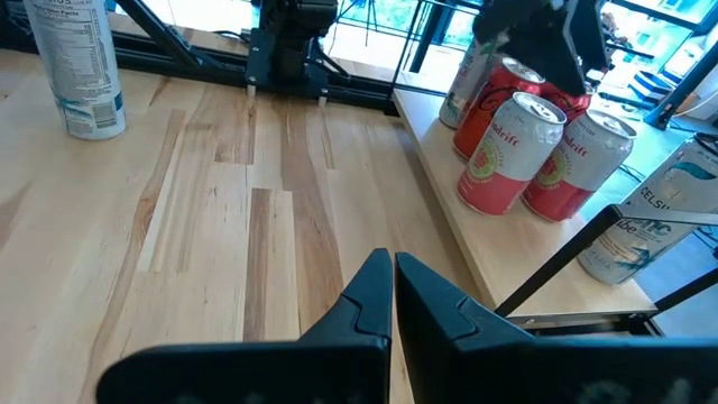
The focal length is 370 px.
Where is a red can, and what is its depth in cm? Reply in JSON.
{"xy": [512, 77], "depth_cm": 40.5}
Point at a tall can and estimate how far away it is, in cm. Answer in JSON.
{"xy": [522, 138], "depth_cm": 34.7}
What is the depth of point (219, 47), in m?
0.616
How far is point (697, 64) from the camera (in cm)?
353.3
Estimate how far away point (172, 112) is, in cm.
46.0
